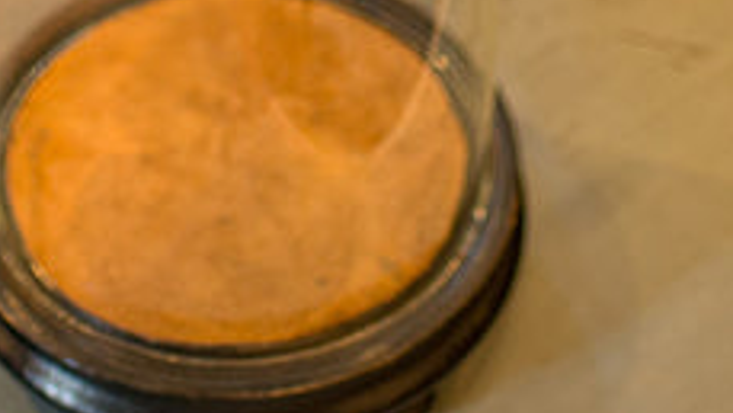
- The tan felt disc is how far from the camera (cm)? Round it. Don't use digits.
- One hundred twenty-three centimetres
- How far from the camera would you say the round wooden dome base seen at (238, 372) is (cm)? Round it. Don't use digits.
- One hundred sixteen centimetres
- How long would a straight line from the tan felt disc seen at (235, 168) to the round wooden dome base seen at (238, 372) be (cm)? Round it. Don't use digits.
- Nine centimetres
